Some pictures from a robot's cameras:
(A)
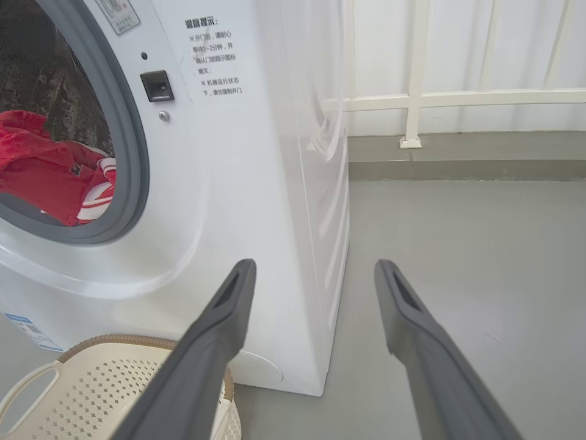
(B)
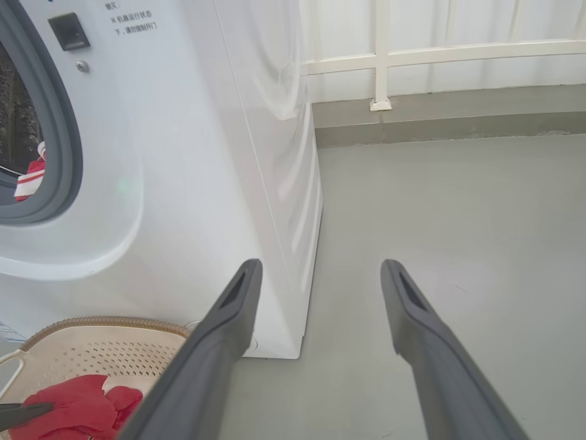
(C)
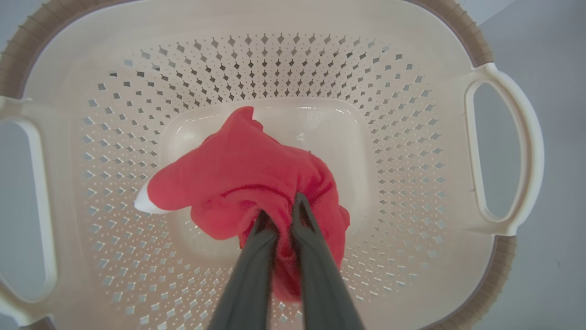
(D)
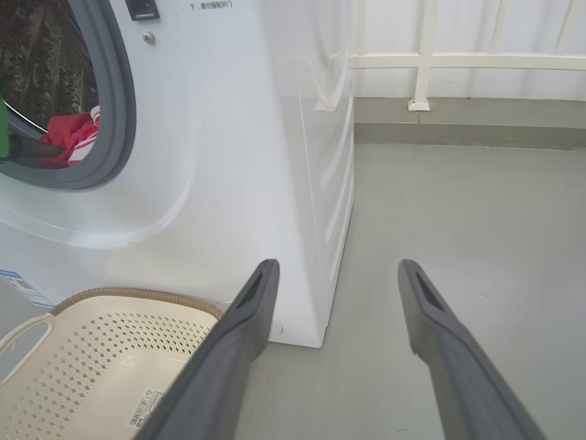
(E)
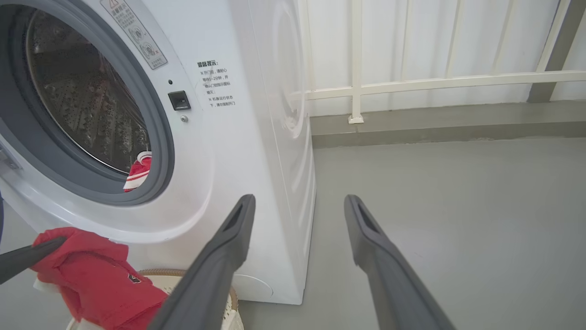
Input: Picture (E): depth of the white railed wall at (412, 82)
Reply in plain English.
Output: About 1037 mm from the camera.
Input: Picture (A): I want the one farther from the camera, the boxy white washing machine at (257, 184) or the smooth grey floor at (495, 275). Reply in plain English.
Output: I think the smooth grey floor.
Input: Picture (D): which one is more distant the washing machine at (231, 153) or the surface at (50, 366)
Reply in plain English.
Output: That's the surface at (50, 366).
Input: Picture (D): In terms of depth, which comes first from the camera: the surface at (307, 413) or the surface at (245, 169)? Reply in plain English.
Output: Going with the surface at (245, 169).
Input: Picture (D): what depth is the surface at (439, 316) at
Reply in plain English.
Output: Roughly 77 mm from the viewpoint.
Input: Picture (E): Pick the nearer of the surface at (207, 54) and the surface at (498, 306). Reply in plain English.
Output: The surface at (207, 54), I think.
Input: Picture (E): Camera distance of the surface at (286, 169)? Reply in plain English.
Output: I'd say 376 mm.
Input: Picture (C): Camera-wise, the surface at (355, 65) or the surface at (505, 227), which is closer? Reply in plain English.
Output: The surface at (505, 227), by the look of it.
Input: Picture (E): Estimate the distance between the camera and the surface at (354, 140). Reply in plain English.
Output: Estimated at 1089 mm.
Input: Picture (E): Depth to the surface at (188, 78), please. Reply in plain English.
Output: Roughly 235 mm from the viewpoint.
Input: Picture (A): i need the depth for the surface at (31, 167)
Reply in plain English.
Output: Its depth is about 319 mm.
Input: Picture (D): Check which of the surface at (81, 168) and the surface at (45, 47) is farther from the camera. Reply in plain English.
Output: Looks like the surface at (45, 47).
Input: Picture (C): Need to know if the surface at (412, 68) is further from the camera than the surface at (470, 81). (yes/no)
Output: Yes
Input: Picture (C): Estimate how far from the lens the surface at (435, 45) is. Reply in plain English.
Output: The camera is 131 mm from the surface at (435, 45).
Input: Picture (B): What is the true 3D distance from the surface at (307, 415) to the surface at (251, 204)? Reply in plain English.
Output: I'd say 334 mm.
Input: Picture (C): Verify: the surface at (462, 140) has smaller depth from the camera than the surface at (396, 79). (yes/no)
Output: Yes
